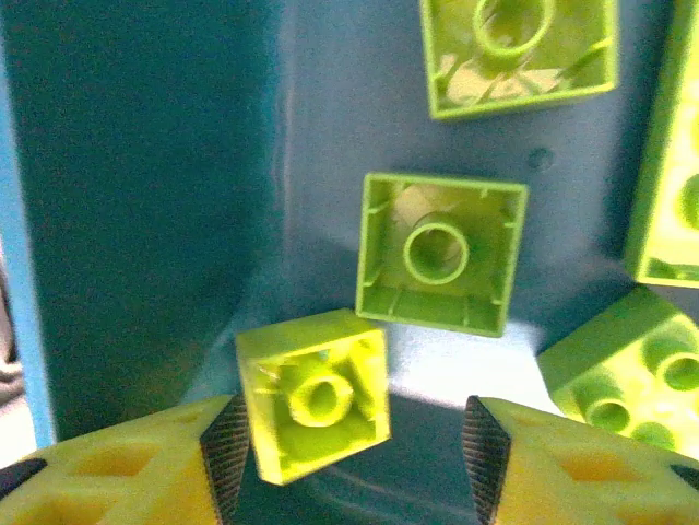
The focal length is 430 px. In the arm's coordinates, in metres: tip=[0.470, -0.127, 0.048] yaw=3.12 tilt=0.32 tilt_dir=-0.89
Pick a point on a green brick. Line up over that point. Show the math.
Green brick: at (498, 55)
Going straight down, the gripper lands at: (365, 392)
Error right in the picture ≈ 0.025 m
Error up in the picture ≈ 0.074 m
Picture right, in the arm's axes = (cos(yaw), sin(yaw)) = (cos(3.12), sin(3.12)) = (-1.000, 0.022)
Picture up, in the arm's axes = (-sin(yaw), cos(yaw)) = (-0.022, -1.000)
Move = error right × picture right + error up × picture up = 0.025 × (-1.000, 0.022) + 0.074 × (-0.022, -1.000) = (-0.027, -0.073) m
Goal = tip + move = (0.470, -0.127) + (-0.027, -0.073) = (0.443, -0.200) m
Length of the move = √((-0.027)² + (-0.073)²) = 0.078 m
Lined up already (within 0.02 m)? 0.078 ≥ 0.02, so no
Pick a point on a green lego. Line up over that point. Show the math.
Green lego: at (460, 230)
Going straight down, the gripper lands at: (365, 392)
Error right in the picture ≈ 0.020 m
Error up in the picture ≈ 0.039 m
Picture right, in the arm's axes = (cos(yaw), sin(yaw)) = (cos(3.12), sin(3.12)) = (-1.000, 0.022)
Picture up, in the arm's axes = (-sin(yaw), cos(yaw)) = (-0.022, -1.000)
Move = error right × picture right + error up × picture up = 0.020 × (-1.000, 0.022) + 0.039 × (-0.022, -1.000) = (-0.021, -0.039) m
Goal = tip + move = (0.470, -0.127) + (-0.021, -0.039) = (0.449, -0.166) m
Length of the move = √((-0.021)² + (-0.039)²) = 0.044 m
Lined up already (within 0.02 m)? 0.044 ≥ 0.02, so no
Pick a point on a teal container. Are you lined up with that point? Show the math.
Teal container: at (190, 144)
Going straight down, the gripper lands at: (365, 392)
Error right in the picture ≈ -0.035 m
Error up in the picture ≈ 0.058 m
Picture right, in the arm's axes = (cos(yaw), sin(yaw)) = (cos(3.12), sin(3.12)) = (-1.000, 0.022)
Picture up, in the arm's axes = (-sin(yaw), cos(yaw)) = (-0.022, -1.000)
Move = error right × picture right + error up × picture up = -0.035 × (-1.000, 0.022) + 0.058 × (-0.022, -1.000) = (0.034, -0.059) m
Goal = tip + move = (0.470, -0.127) + (0.034, -0.059) = (0.504, -0.186) m
Length of the move = √(0.034² + (-0.059)²) = 0.068 m
Lined up (within 0.02 m)? 0.068 ≥ 0.02, so no
